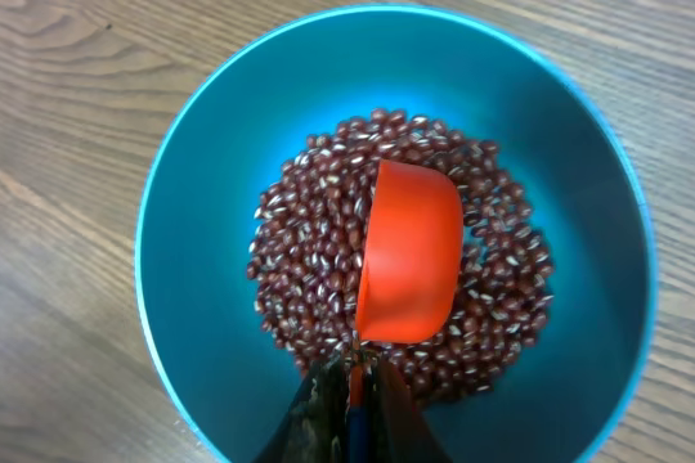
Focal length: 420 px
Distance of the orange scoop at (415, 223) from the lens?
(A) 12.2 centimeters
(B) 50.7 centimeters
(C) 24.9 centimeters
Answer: (A)
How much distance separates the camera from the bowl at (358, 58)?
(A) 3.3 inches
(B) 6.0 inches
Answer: (B)
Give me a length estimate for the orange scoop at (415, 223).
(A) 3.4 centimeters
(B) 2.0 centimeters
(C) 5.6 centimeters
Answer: (C)
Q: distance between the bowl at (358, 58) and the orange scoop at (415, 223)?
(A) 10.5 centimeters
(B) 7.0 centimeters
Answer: (B)
